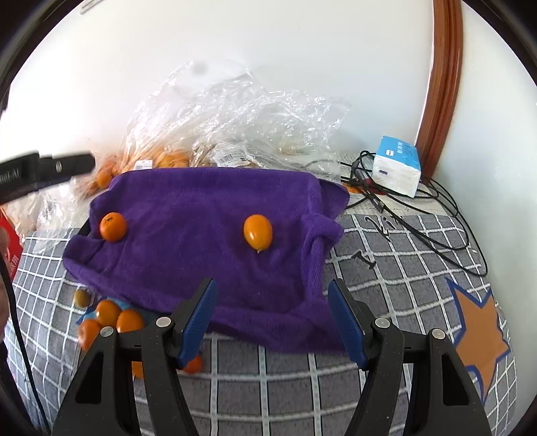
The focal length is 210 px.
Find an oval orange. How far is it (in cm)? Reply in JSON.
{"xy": [257, 232], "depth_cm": 21.5}
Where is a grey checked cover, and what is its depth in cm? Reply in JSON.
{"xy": [386, 268], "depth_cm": 20.8}
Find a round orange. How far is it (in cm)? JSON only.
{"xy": [113, 226], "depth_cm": 21.5}
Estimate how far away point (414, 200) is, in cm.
30.8
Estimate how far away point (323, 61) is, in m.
0.297
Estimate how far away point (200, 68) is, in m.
0.293
